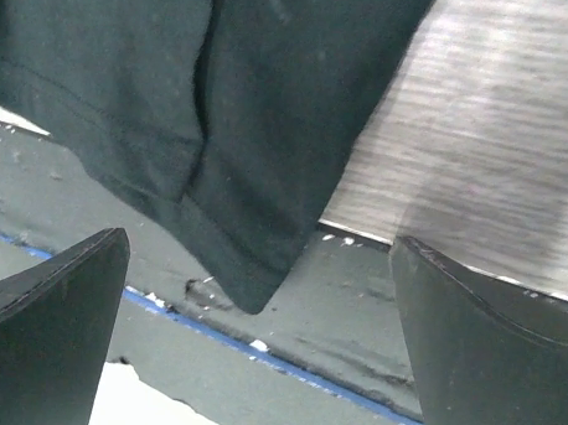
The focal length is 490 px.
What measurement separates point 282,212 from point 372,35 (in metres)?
0.06

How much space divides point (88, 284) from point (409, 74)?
102mm

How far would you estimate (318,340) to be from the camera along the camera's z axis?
17.9 cm

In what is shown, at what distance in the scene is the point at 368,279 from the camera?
162 millimetres

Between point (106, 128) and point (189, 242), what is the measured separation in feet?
0.18

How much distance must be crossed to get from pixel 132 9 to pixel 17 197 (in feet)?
0.40

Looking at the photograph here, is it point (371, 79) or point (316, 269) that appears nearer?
point (371, 79)

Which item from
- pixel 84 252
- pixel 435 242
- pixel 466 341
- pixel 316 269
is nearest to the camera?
pixel 466 341

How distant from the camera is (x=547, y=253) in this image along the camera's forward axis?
0.444 feet

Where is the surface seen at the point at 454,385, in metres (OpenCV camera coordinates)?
(0.036, 0.036, 0.105)

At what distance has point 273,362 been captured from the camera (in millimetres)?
190

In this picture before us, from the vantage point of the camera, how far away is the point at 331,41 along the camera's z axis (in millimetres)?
138

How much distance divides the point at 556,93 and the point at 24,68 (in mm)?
195

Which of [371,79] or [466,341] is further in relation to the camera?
[371,79]

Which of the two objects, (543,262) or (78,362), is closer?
(78,362)

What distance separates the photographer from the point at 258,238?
0.17m

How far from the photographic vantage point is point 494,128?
13.1cm

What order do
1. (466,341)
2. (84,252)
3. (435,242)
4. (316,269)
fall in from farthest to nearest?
(316,269) → (435,242) → (84,252) → (466,341)

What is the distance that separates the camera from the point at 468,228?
14.2cm

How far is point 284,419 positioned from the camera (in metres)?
0.20

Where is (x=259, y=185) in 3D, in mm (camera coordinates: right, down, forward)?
(-8, -9, 161)

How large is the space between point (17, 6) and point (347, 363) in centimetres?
19.0

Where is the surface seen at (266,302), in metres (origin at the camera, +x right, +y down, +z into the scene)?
(-0.006, 0.032, 0.173)
